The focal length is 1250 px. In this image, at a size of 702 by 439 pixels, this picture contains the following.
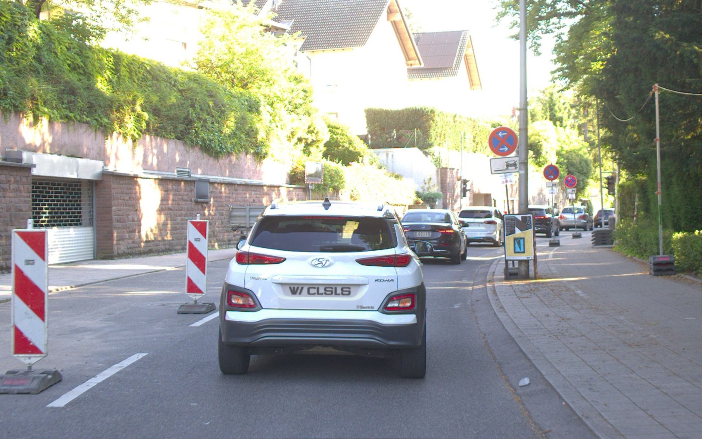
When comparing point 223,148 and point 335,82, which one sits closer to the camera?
point 223,148

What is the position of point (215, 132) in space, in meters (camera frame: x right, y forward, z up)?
(-4.61, 43.23, 2.83)

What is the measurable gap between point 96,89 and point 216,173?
35.4ft

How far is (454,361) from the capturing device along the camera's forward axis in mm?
12741

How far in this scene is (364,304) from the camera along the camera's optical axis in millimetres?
10129

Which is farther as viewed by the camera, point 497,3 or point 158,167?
point 497,3

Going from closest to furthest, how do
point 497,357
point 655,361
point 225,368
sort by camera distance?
point 225,368
point 655,361
point 497,357

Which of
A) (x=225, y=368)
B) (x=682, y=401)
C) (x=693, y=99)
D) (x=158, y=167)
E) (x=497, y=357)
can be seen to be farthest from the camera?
(x=158, y=167)

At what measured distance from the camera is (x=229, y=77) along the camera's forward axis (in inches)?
2053

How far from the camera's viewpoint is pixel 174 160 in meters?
39.7

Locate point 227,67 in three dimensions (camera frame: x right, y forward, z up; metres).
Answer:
(-4.91, 50.97, 5.98)

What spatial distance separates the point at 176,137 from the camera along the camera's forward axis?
130 feet

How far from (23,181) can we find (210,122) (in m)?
16.4

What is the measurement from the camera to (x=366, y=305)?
10.1 m

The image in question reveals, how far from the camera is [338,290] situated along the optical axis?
33.1ft

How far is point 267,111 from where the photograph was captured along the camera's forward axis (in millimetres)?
50934

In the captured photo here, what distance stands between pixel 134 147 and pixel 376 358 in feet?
88.5

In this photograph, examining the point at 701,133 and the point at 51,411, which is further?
the point at 701,133

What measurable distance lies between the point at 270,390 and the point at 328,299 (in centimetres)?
104

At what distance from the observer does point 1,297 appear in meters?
20.5

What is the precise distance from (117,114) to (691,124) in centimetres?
1645

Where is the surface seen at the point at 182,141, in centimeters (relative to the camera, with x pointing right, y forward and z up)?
(-537, 4058, 238)

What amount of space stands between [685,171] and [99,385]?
1896 centimetres
